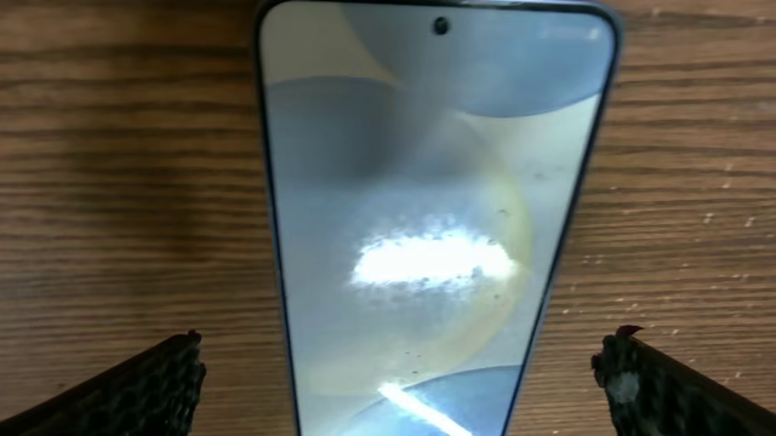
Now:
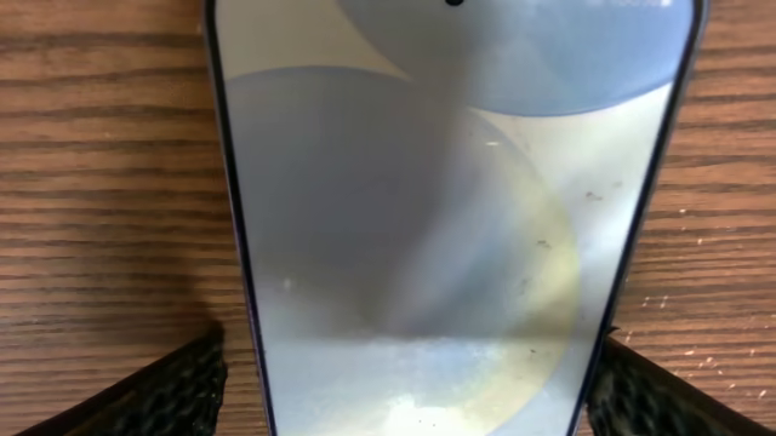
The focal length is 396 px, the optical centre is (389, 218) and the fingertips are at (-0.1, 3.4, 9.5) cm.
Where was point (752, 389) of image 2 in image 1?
[667, 328]
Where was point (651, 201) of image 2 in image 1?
[586, 181]
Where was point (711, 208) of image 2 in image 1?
[634, 186]
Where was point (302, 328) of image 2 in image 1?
[320, 278]
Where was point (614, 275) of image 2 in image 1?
[557, 238]
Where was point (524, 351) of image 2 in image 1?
[490, 297]
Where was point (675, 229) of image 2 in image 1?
[608, 202]
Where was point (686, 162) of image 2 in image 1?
[616, 151]
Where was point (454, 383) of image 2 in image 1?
[435, 322]
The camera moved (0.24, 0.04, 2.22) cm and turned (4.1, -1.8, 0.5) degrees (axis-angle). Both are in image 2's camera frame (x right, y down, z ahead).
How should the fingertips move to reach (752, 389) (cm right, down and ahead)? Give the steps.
Match in image 1: (667, 328)
Lens distortion: small
Corrected for the turn = (667, 328) rotated by (-4.1, 1.8, -0.5) degrees = (694, 360)
Parallax in x = 694 - 752 = -58 px
Pixels from centre = 694 - 389 = 305 px
Depth = (focal length * move right - pixels from centre * move ahead) / parallax = (396 * 0.24 - 305 * 2.22) / (-58) = (95.04 - 677.1) / (-58) = -582.06 / (-58) = 10.0 cm
Right of the camera: about 9.3 cm
Down from the camera: about 4.4 cm
Offset = (right, down, depth) - fingertips = (9.3, 4.4, 10.0) - (-0.1, 3.4, 9.5) = (9.4, 1.0, 0.5) cm
Between the fingers? no
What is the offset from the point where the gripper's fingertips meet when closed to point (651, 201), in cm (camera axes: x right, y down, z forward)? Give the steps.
Match in image 1: (586, 181)
Lens distortion: small
Corrected for the turn = (586, 181) rotated by (-4.1, 1.8, -0.5) degrees = (601, 207)
Parallax in x = 601 - 651 = -50 px
Pixels from centre = 601 - 389 = 212 px
Depth = (focal length * move right - pixels from centre * move ahead) / parallax = (396 * 0.24 - 212 * 2.22) / (-50) = (95.04 - 470.64) / (-50) = -375.6 / (-50) = 7.5 cm
Right of the camera = (x - centre x) * depth / focal length = (651 - 389) * 7.5 / 396 = 5.0 cm
Down from the camera = (y - centre y) * depth / focal length = (201 - 218) * 7.5 / 396 = -0.3 cm
Offset = (right, down, depth) - fingertips = (5.0, -0.3, 7.5) - (-0.1, 3.4, 9.5) = (5.1, -3.7, -2.0) cm
Between the fingers? no
